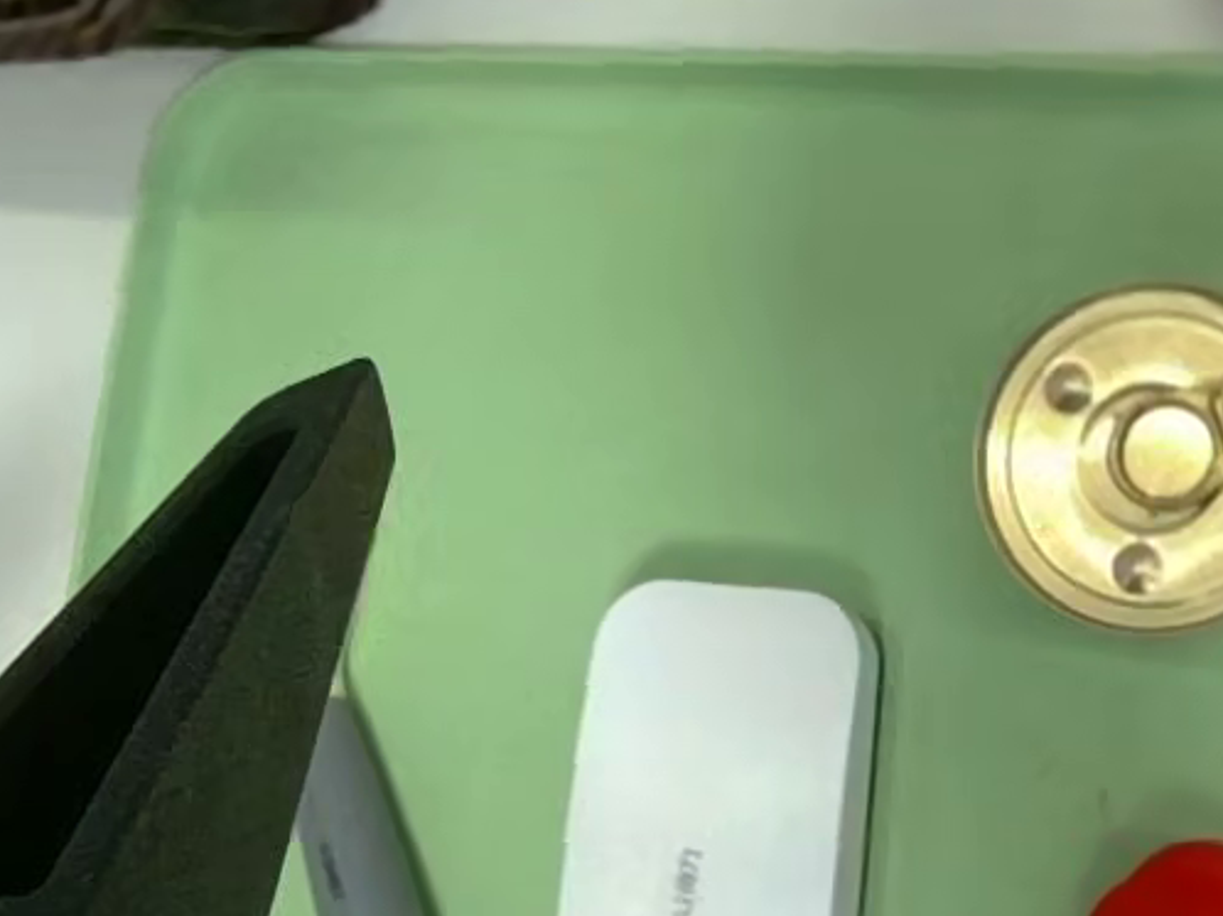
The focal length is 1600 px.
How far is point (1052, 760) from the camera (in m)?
0.329
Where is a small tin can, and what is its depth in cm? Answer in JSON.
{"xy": [1150, 428], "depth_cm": 29.5}
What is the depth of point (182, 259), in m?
0.425
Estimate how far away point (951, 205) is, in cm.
35.1
